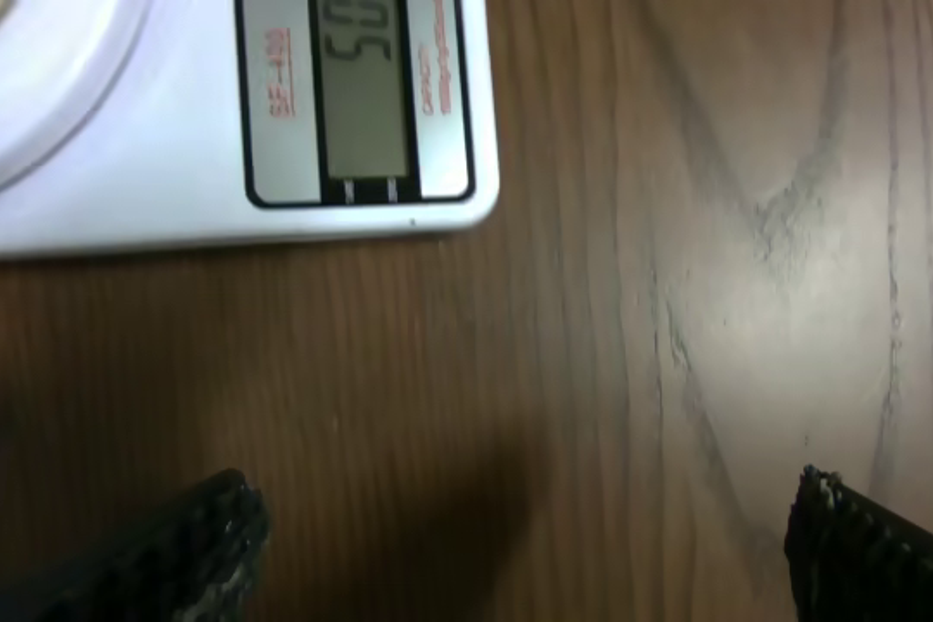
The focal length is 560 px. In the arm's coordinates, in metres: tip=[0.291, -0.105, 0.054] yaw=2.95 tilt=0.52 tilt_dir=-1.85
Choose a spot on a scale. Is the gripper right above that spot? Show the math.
Scale: pixel (203, 156)
Going straight down, the gripper lands at: (516, 444)
Error right in the picture ≈ -0.077 m
Error up in the picture ≈ 0.073 m
Picture right, in the arm's axes = (cos(yaw), sin(yaw)) = (cos(2.95), sin(2.95)) = (-0.982, 0.190)
Picture up, in the arm's axes = (-sin(yaw), cos(yaw)) = (-0.190, -0.982)
Move = error right × picture right + error up × picture up = -0.077 × (-0.982, 0.190) + 0.073 × (-0.190, -0.982) = (0.062, -0.086) m
Target = tip + move = (0.291, -0.105) + (0.062, -0.086) = (0.353, -0.191) m
Length of the move = √(0.062² + (-0.086)²) = 0.106 m
Lined up (within 0.02 m)? 0.106 ≥ 0.02, so no
